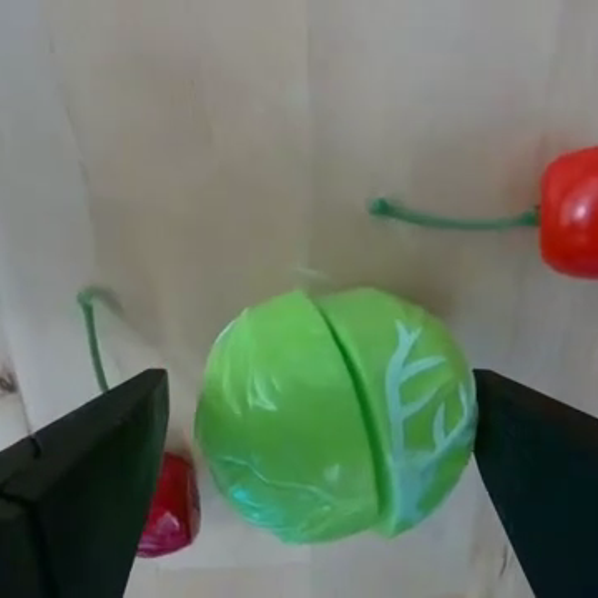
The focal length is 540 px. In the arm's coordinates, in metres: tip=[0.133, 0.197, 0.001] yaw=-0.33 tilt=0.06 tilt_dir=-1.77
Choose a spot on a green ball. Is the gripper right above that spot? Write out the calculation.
Green ball: pixel (338, 412)
Where the gripper would land: (329, 397)
Offset right in the image ≈ 0.000 m
Offset up in the image ≈ 0.009 m (measured in the arm's xy plane; from this camera angle, the point appears below the landing spot)
Image right, in the arm's axes = (cos(yaw), sin(yaw)) = (cos(-0.33), sin(-0.33)) = (0.946, -0.324)
Image up, in the arm's axes = (-sin(yaw), cos(yaw)) = (0.324, 0.946)
Move = offset right * image right + offset up * image up = 0.000 * (0.946, -0.324) + 0.009 * (0.324, 0.946) = (0.003, 0.009) m
Goal = tip + move = (0.133, 0.197) + (0.003, 0.009) = (0.136, 0.206) m
Length of the move = sqrt(0.003^2 + 0.009^2) = 0.009 m
Lined up (within 0.02 m)? 0.009 < 0.02, so yes
